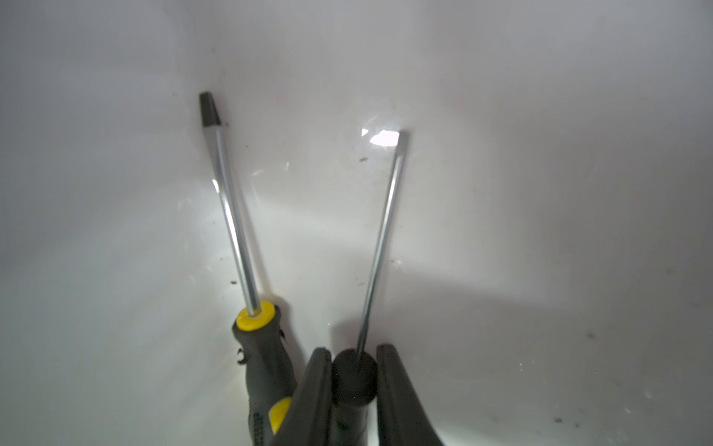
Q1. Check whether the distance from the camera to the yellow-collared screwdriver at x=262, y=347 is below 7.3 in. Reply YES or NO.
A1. YES.

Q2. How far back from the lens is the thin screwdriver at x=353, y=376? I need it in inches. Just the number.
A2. 3.5

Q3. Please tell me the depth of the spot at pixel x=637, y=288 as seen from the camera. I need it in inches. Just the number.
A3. 2.6

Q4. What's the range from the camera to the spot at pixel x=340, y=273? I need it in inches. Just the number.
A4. 3.5

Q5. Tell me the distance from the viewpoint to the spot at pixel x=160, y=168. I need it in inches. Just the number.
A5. 3.0

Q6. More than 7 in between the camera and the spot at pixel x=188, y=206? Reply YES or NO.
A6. NO.

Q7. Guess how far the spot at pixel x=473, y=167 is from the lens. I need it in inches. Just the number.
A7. 2.7

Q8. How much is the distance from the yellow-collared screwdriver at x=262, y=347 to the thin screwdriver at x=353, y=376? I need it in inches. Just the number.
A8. 1.4

